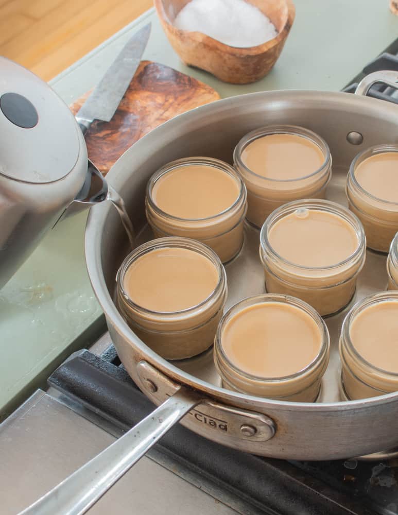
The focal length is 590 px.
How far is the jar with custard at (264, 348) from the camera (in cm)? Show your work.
Edge pixels: (213, 349), (330, 349)
Actual span ≈ 9.8 cm
Span in the image = 330 - 213 = 117 px
Distance = focal length × actual span / span in the image = 590 × 9.8 / 117 = 49.4 cm
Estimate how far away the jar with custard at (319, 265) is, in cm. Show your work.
Edge pixels: (323, 199), (323, 317)
Actual span ≈ 11.6 cm
Span in the image = 317 - 199 = 118 px
Distance = focal length × actual span / span in the image = 590 × 11.6 / 118 = 58.0 cm
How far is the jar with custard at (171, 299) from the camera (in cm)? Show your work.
Edge pixels: (171, 236), (171, 360)
Actual span ≈ 11.4 cm
Span in the image = 360 - 236 = 124 px
Distance = focal length × actual span / span in the image = 590 × 11.4 / 124 = 54.2 cm
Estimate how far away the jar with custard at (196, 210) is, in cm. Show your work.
Edge pixels: (223, 161), (223, 263)
Actual span ≈ 10.9 cm
Span in the image = 263 - 161 = 102 px
Distance = focal length × actual span / span in the image = 590 × 10.9 / 102 = 63.0 cm
